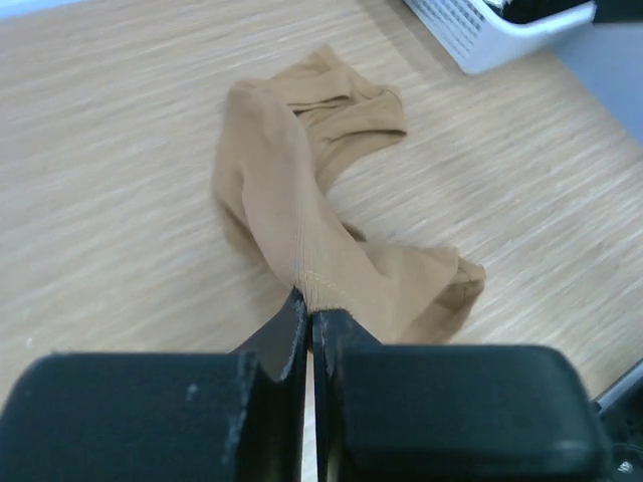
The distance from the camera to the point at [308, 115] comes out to 47.0 centimetres.
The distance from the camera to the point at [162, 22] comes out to 49.5 centimetres.
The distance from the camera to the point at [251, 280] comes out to 38.6 centimetres.
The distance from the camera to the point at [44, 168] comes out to 39.9 centimetres.
